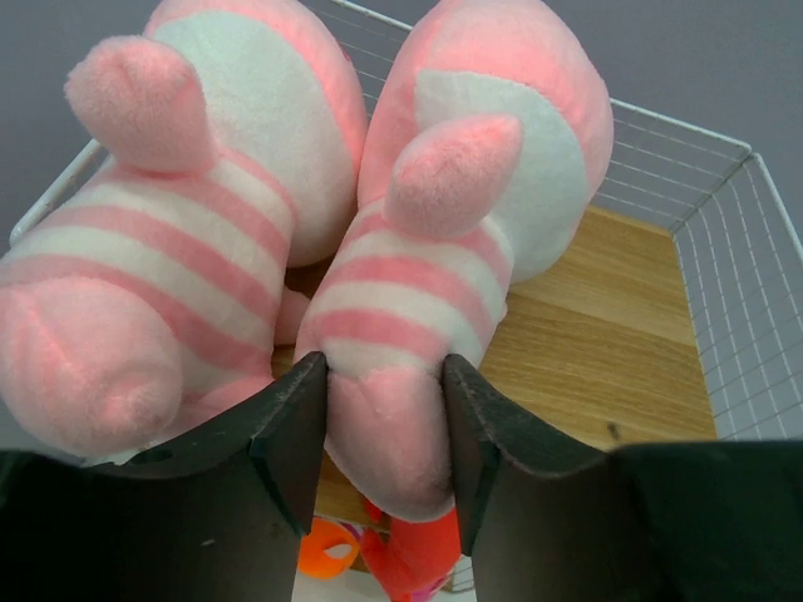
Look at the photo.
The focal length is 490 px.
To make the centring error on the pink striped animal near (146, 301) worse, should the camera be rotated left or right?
Right
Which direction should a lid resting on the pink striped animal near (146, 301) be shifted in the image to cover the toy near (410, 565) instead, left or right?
Right
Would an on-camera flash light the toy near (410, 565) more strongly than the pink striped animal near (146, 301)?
No
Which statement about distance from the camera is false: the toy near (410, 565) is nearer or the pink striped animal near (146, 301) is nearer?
The toy is nearer
